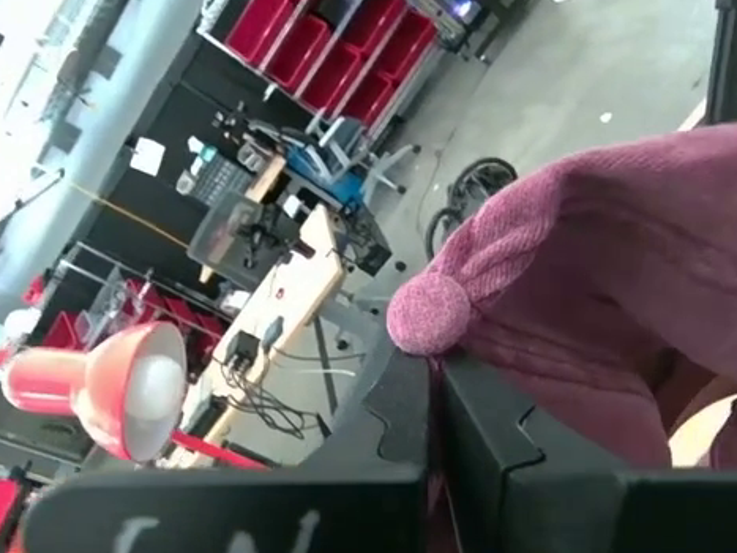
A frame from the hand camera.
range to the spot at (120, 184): 156.9in
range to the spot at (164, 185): 159.2in
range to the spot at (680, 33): 83.6in
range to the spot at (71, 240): 160.6in
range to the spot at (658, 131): 76.2in
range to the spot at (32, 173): 153.2in
